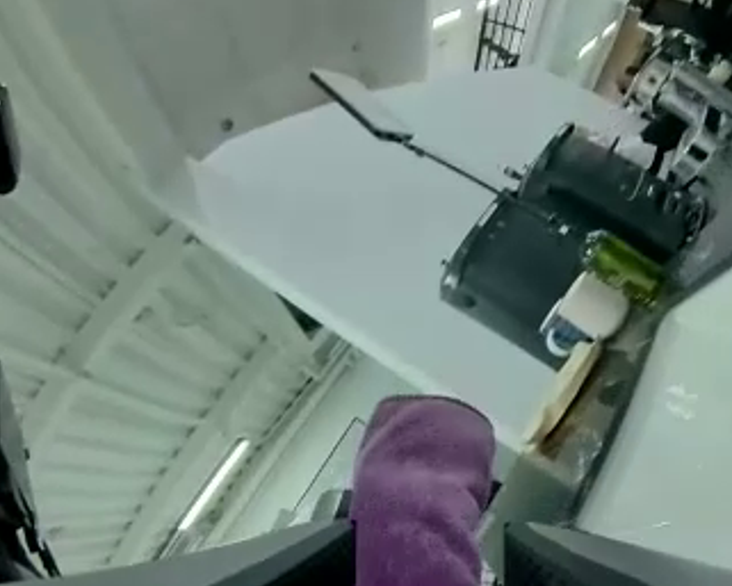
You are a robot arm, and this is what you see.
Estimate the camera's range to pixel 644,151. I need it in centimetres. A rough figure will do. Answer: 186 cm.
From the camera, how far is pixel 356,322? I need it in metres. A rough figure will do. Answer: It's about 1.10 m away.
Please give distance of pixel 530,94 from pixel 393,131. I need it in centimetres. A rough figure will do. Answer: Roughly 276 cm.
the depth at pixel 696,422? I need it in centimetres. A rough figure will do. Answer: It's roughly 18 cm from the lens.
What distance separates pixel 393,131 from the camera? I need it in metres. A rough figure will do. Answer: I'd say 1.24 m.
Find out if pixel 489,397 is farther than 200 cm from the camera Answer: No.
